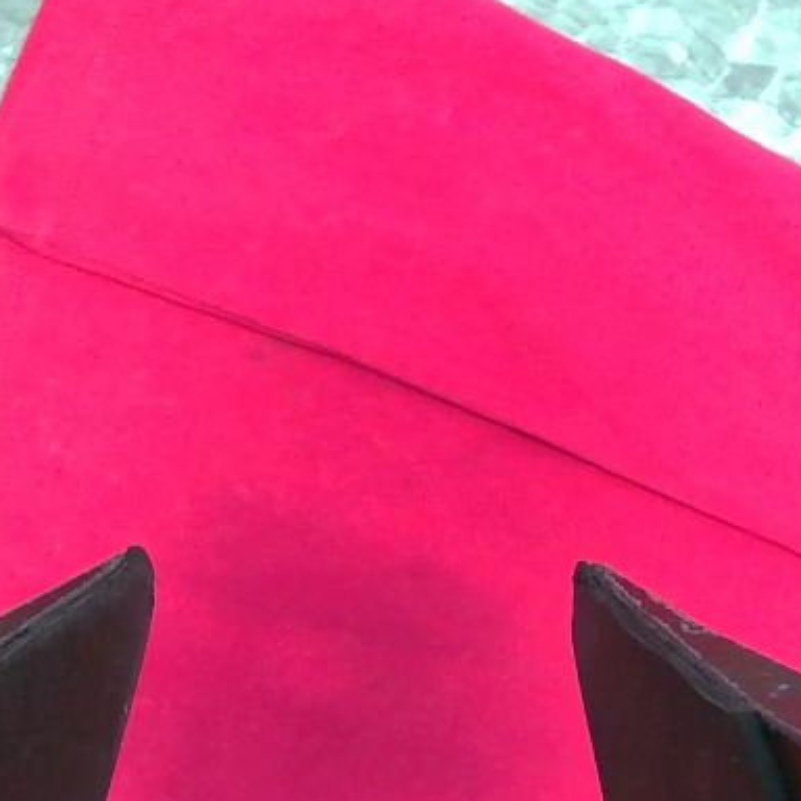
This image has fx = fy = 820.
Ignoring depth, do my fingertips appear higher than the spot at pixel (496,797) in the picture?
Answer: yes
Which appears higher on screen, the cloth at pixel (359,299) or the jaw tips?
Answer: the cloth at pixel (359,299)
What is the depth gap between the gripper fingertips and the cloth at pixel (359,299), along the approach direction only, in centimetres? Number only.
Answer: 13.2
